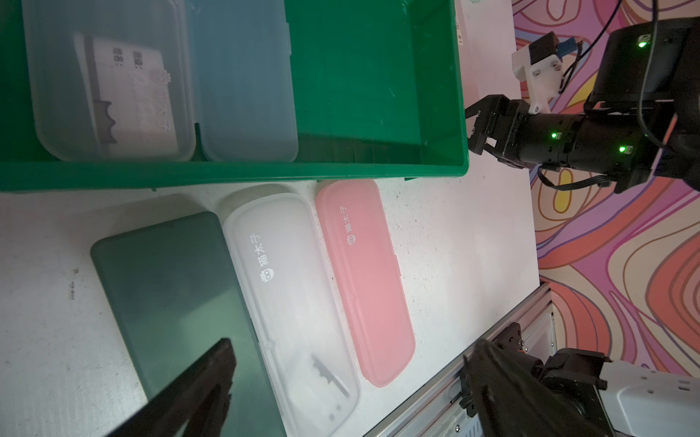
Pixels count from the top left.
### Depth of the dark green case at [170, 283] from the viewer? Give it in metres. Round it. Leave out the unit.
0.16

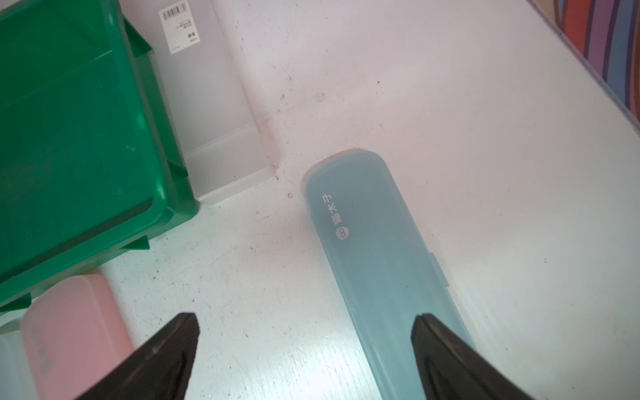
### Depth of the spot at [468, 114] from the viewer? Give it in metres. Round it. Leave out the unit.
0.22

